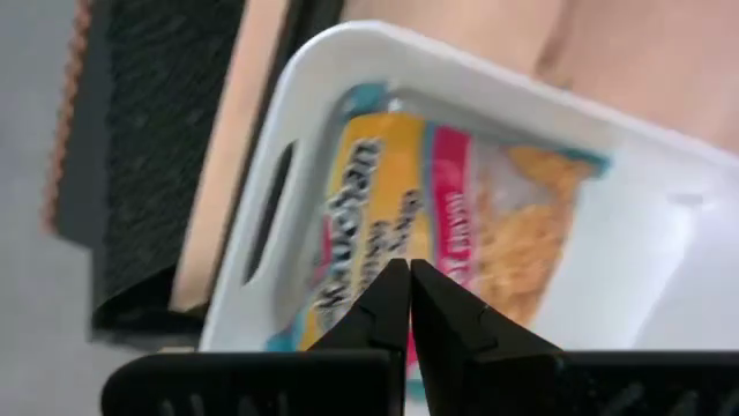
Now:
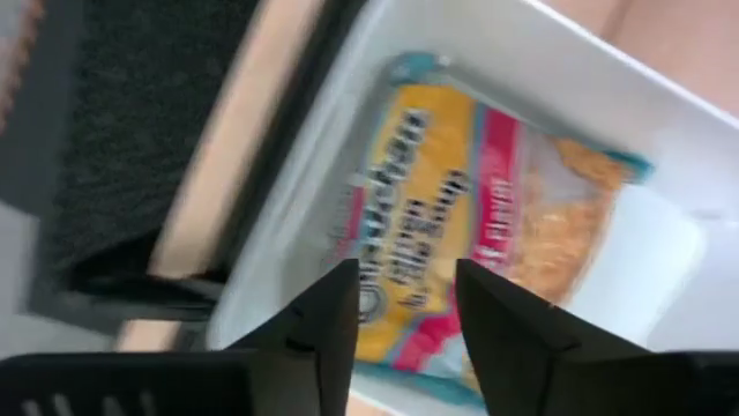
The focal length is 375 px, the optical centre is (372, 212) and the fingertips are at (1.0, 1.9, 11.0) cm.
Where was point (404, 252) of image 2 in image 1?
[373, 271]
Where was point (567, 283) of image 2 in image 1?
[536, 285]
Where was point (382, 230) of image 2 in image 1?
[351, 253]
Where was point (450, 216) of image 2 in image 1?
[411, 233]
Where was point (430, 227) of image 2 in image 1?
[393, 245]
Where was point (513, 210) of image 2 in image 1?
[472, 221]
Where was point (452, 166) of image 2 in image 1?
[407, 187]
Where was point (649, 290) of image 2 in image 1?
[632, 284]
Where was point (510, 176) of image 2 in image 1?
[465, 189]
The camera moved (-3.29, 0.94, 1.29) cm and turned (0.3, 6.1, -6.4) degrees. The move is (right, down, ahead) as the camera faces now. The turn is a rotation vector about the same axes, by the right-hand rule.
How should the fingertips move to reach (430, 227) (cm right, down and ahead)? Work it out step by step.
Same point in image 1: (393, 245)
Lens distortion: small
Without the rotation = (393, 245) rotated by (-0.3, -6.1, 6.4) degrees = (349, 247)
Shift in x = 349 - 430 = -81 px
Pixels from centre = 349 - 372 = -23 px
Depth = (focal length × move right - pixels from centre × move ahead) / shift = (375 × (-3.29) - (-23) × 1.29) / (-81) = (-1233.75 - (-29.67)) / (-81) = -1204.08 / (-81) = 14.9 cm
Right of the camera = (x - centre x) × depth / focal length = (430 - 372) × 14.9 / 375 = 2.3 cm
Down from the camera = (y - centre y) × depth / focal length = (227 - 212) × 14.9 / 375 = 0.6 cm
Offset = (right, down, depth) - fingertips = (2.3, 0.6, 14.9) - (1.0, 1.9, 11.0) = (1.3, -1.3, 3.9) cm
Between the fingers? no
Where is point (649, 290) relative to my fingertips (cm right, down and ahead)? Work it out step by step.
Same point in image 1: (632, 284)
Lens distortion: small
Without the rotation = (632, 284) rotated by (-0.3, -6.1, 6.4) degrees = (568, 306)
Shift in x = 568 - 649 = -81 px
Pixels from centre = 568 - 372 = 196 px
Depth = (focal length × move right - pixels from centre × move ahead) / shift = (375 × (-3.29) - 196 × 1.29) / (-81) = (-1233.75 - 252.84) / (-81) = -1486.59 / (-81) = 18.4 cm
Right of the camera ≈ 13.8 cm
Down from the camera ≈ 3.9 cm
Offset = (right, down, depth) - fingertips = (13.8, 3.9, 18.4) - (1.0, 1.9, 11.0) = (12.8, 2.0, 7.4) cm
Between the fingers? no
